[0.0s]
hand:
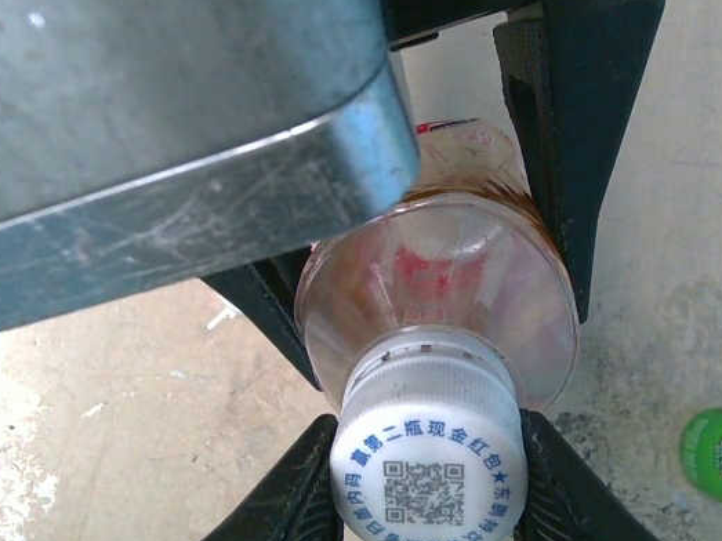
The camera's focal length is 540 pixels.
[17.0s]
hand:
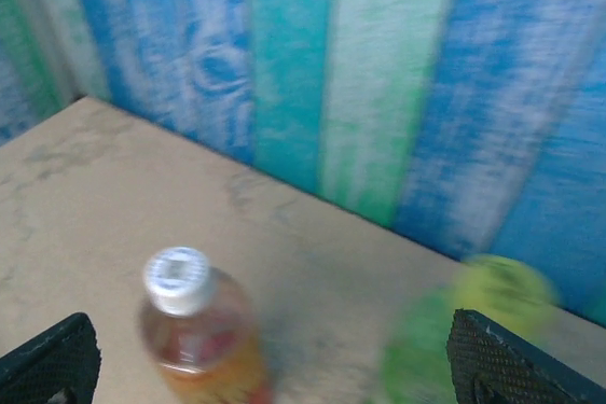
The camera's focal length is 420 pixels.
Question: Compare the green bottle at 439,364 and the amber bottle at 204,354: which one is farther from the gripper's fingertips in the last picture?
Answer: amber bottle

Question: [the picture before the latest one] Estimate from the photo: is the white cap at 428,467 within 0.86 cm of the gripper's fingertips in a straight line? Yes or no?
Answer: no

